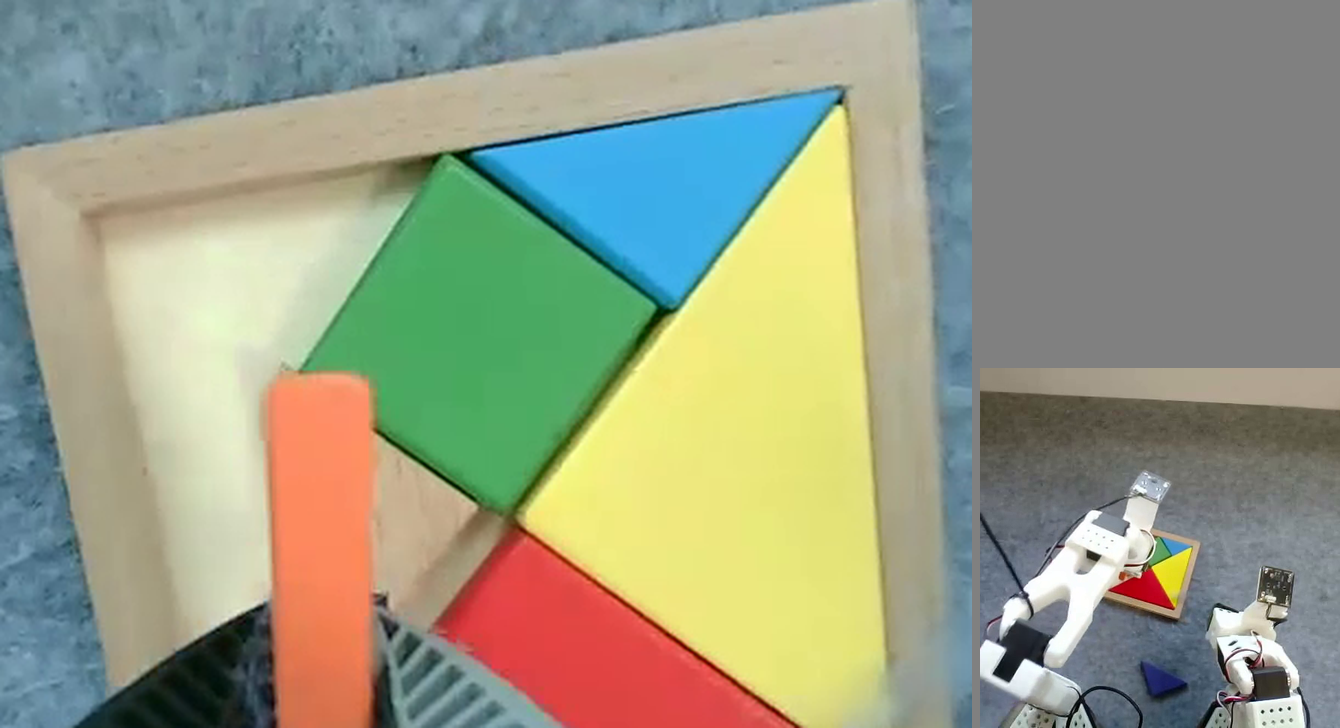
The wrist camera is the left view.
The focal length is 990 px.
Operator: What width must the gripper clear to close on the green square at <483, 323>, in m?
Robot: Approx. 0.036 m
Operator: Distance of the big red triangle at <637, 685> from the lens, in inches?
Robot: Approx. 5.6 in
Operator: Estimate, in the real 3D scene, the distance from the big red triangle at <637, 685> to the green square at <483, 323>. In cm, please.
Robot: Approx. 5.6 cm
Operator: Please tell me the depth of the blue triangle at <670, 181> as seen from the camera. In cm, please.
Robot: Approx. 13.0 cm
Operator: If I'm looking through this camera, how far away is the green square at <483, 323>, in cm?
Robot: Approx. 13.4 cm
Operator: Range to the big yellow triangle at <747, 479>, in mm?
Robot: Approx. 137 mm
